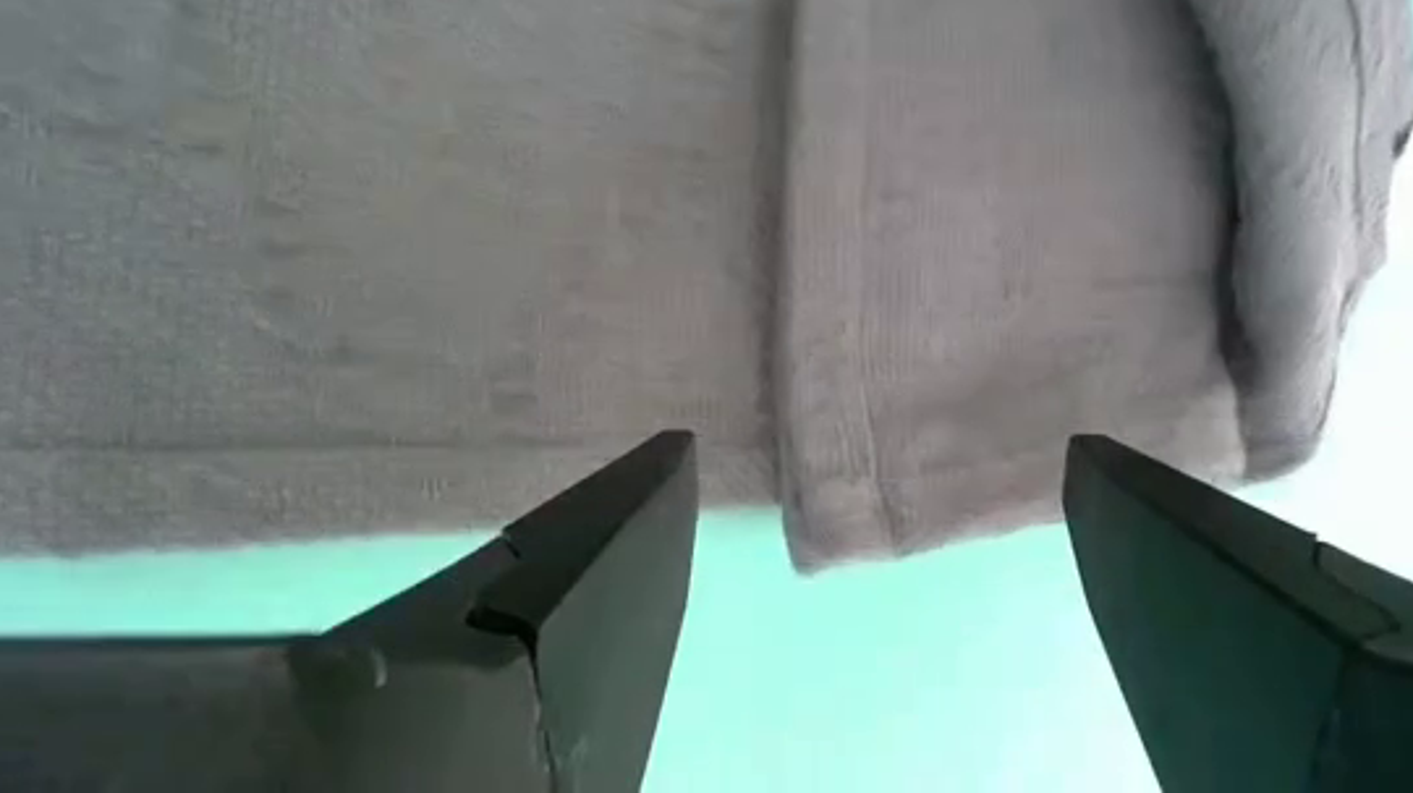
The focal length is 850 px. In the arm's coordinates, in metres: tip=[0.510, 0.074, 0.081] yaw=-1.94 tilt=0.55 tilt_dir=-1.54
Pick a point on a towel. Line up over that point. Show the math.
Towel: pixel (506, 160)
Spot straight below the gripper: (702, 380)
Error right in the image ≈ -0.033 m
Error up in the image ≈ 0.041 m
Image right, in the arm's axes = (cos(yaw), sin(yaw)) = (cos(-1.94), sin(-1.94)) = (-0.361, -0.933)
Image up, in the arm's axes = (-sin(yaw), cos(yaw)) = (0.933, -0.361)
Move = error right * image right + error up * image up = -0.033 * (-0.361, -0.933) + 0.041 * (0.933, -0.361) = (0.050, 0.016) m
New position = tip + move = (0.510, 0.074) + (0.050, 0.016) = (0.560, 0.090) m
Length of the move = sqrt(0.050^2 + 0.016^2) = 0.052 m
Lined up already (within 0.02 m)? 0.052 >= 0.02, so no
